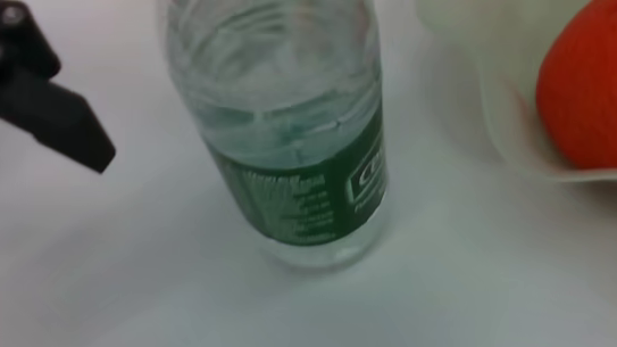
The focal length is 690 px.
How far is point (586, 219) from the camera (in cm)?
27.8
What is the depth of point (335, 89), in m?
0.186
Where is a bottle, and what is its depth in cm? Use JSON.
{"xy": [276, 76], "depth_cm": 17.7}
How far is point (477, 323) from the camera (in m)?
0.263
